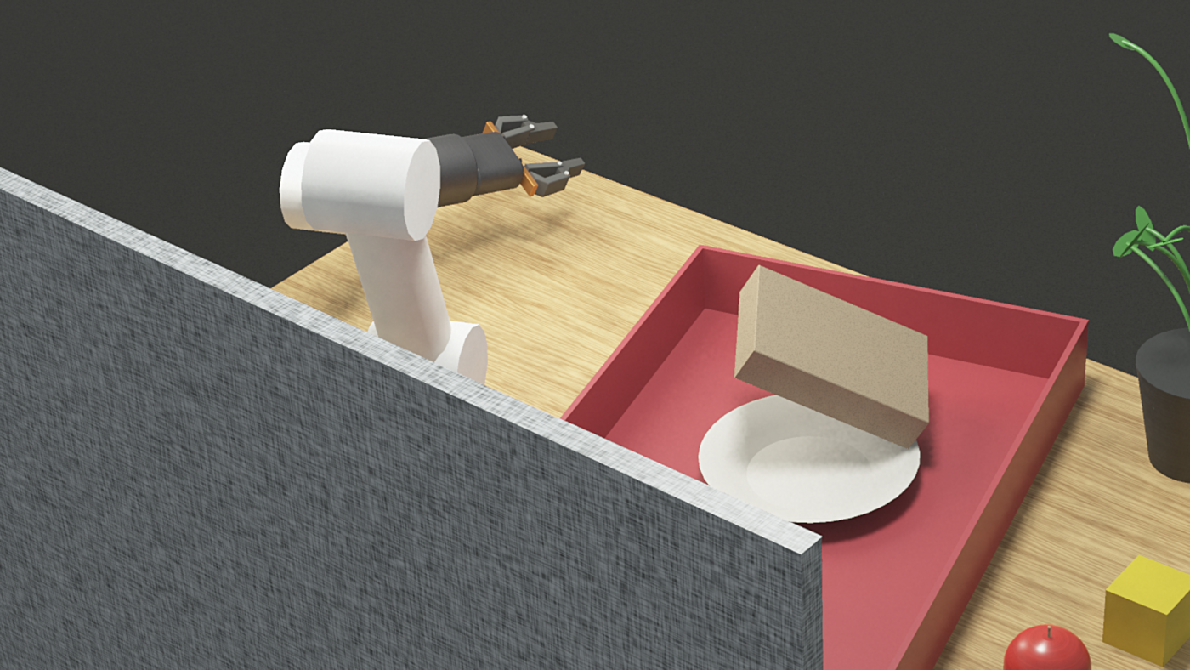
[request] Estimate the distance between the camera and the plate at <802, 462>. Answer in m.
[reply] 2.39 metres, roughly.
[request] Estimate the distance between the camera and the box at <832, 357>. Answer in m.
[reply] 2.35 metres, roughly.
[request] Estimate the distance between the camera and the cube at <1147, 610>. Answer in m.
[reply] 2.12 metres, roughly.
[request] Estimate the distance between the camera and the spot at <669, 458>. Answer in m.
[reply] 2.42 metres, roughly.
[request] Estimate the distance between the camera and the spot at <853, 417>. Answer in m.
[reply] 2.35 metres, roughly.
